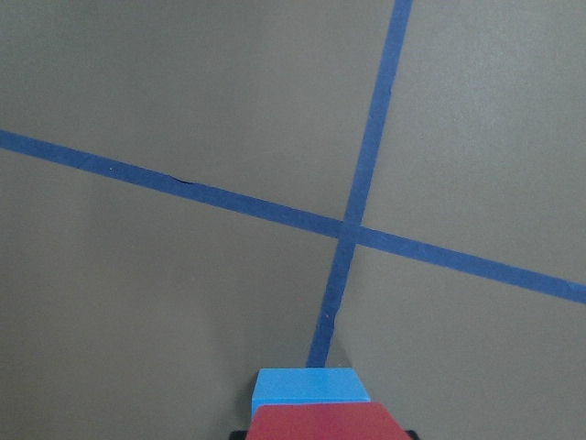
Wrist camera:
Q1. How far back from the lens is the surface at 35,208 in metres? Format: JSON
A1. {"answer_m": 0.234}

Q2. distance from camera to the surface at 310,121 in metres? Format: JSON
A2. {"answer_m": 0.237}

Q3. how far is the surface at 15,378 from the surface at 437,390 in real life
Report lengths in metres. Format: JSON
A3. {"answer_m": 0.224}

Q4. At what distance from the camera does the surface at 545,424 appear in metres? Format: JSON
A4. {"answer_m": 0.221}

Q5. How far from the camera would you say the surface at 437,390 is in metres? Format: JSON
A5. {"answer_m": 0.223}

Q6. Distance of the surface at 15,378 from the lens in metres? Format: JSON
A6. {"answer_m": 0.226}

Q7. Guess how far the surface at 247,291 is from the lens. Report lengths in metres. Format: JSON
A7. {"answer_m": 0.229}

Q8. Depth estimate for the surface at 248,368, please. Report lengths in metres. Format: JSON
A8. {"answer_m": 0.225}

